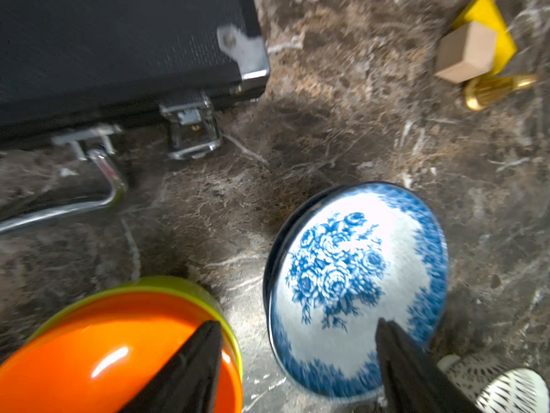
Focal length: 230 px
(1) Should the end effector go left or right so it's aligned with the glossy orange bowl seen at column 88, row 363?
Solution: Left
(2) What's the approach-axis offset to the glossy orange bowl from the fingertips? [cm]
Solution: 1.4 centimeters
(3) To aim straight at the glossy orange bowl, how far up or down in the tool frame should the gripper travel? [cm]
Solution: Down 4.6 centimeters
